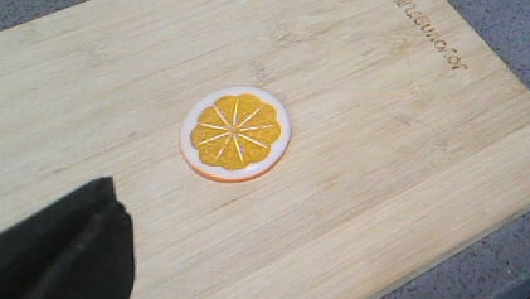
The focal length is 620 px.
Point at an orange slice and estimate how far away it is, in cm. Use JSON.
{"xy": [236, 130], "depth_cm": 32.4}
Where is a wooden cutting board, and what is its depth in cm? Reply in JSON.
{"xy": [421, 146], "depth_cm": 32.7}
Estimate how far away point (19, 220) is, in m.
0.29
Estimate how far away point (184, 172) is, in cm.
31.2
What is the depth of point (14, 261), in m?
0.07
